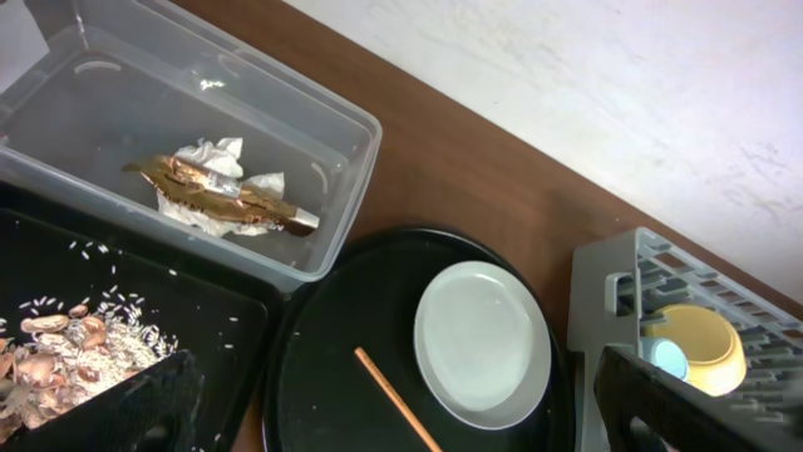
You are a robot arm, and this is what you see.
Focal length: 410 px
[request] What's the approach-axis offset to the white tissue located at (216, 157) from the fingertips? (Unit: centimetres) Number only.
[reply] 30.0
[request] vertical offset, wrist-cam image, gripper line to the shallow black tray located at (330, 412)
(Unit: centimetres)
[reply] 26.4 down
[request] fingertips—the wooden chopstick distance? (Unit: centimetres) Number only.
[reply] 34.8
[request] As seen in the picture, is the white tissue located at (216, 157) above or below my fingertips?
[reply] above
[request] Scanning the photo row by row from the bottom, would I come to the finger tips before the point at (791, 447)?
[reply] no
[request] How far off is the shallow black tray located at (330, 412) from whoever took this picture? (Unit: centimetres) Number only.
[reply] 39.6
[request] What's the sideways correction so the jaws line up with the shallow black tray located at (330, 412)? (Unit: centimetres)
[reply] 7.1 to the left
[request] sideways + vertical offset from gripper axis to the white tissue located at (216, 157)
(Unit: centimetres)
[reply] 17.6 to the left; 3.7 down
